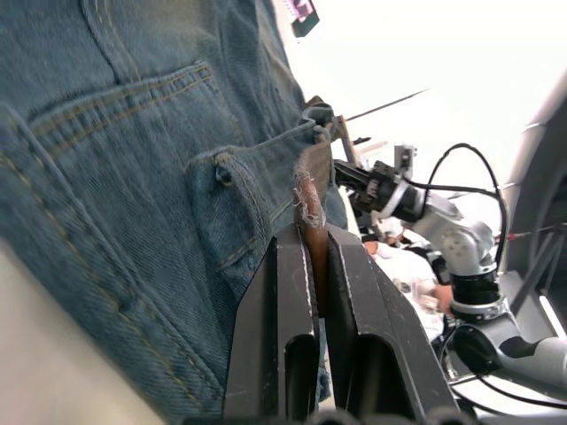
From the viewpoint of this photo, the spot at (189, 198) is 6.1 inches away.
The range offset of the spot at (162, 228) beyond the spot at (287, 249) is 2.2 inches.
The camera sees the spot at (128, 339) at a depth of 4.4 inches.
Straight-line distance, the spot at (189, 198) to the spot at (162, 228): 0.9 inches.
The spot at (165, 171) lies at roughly 5.7 inches from the camera.
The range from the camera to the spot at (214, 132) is 7.8 inches.
